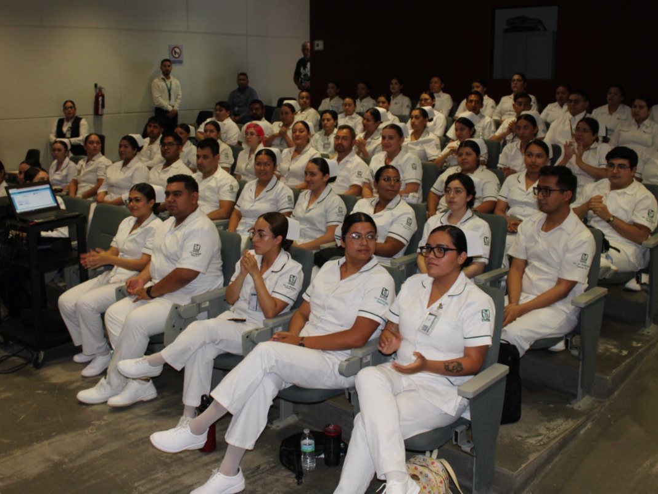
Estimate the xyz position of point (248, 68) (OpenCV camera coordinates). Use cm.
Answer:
(-152, -334, 1283)

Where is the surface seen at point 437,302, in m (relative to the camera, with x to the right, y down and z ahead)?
(0.49, 0.25, 3.09)

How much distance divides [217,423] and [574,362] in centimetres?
198

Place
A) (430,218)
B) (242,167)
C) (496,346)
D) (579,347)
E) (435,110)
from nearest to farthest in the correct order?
(496,346), (579,347), (430,218), (242,167), (435,110)

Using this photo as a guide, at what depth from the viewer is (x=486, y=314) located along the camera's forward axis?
117 inches

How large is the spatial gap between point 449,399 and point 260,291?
1165 millimetres

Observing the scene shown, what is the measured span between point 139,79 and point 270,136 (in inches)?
161

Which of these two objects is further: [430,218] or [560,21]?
[560,21]

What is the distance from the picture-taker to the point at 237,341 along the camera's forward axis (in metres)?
3.59

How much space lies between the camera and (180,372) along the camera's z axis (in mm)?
4399

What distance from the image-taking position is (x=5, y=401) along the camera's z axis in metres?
4.00

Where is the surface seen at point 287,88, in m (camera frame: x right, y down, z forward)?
(-0.82, -3.15, 13.65)

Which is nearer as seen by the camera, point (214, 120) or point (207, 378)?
point (207, 378)

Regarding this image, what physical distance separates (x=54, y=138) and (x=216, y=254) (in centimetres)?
654

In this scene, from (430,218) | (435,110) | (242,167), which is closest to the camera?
(430,218)

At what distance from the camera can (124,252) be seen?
4.61 m

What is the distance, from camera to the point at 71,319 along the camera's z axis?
454 centimetres

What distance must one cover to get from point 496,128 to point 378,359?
5736mm

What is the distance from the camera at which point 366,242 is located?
3393 mm

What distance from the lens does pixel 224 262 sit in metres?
4.31

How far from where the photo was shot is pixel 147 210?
455cm

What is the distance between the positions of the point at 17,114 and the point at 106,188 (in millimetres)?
3956
